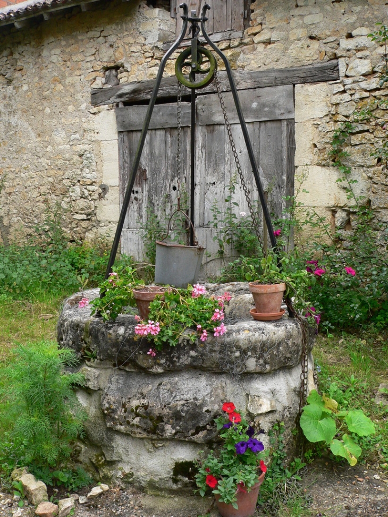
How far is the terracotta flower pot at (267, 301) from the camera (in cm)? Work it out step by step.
Endpoints: (267, 284), (267, 321)
Actual span: about 19.9 cm
Apparent span = 321 - 284 = 37 px
Focal length: about 490 px
Depth = focal length * actual span / apparent span = 490 * 19.9 / 37 = 263.5 cm
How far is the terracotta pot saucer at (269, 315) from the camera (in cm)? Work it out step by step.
Endpoints: (249, 312), (284, 313)
Actual span: about 19.1 cm
Apparent span = sqrt((284 - 249)^2 + (313 - 312)^2) = 35 px
Depth = focal length * actual span / apparent span = 490 * 19.1 / 35 = 267.4 cm
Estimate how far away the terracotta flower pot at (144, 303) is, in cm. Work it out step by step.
Endpoints: (133, 289), (167, 289)
Actual span: about 18.0 cm
Apparent span = 167 - 133 = 34 px
Depth = focal length * actual span / apparent span = 490 * 18.0 / 34 = 259.4 cm
